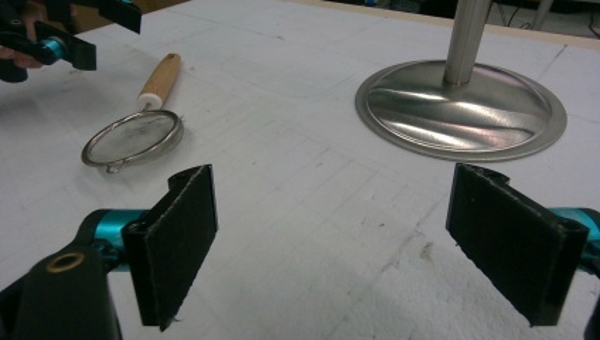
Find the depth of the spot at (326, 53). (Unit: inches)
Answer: approximately 13.4 inches
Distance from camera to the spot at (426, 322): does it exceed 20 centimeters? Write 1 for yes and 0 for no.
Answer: 0
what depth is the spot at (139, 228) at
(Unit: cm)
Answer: approximately 6.3 centimeters
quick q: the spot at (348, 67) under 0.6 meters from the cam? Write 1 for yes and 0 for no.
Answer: 1
